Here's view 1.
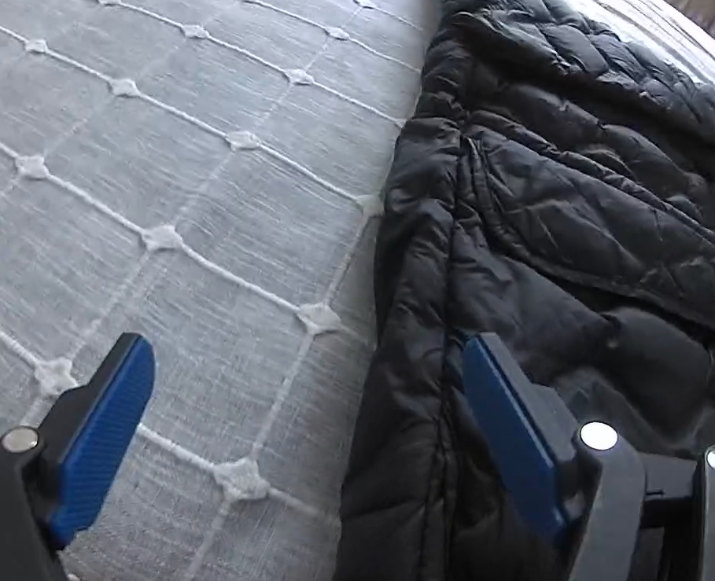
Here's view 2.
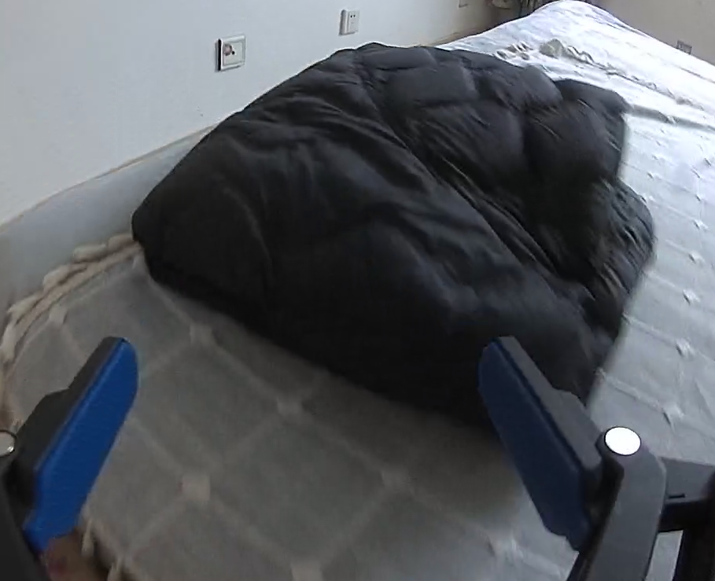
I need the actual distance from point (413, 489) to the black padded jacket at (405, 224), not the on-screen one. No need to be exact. 5 in
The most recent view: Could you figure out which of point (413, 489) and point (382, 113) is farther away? point (382, 113)
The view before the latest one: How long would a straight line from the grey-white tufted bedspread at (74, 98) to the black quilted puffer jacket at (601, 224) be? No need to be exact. 11 in
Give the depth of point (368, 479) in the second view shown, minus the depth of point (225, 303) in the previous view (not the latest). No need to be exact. 2 in
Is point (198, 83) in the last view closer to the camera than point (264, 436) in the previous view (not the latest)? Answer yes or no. no
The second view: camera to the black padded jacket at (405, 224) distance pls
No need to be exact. 9 in
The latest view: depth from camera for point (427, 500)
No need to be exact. 9 in
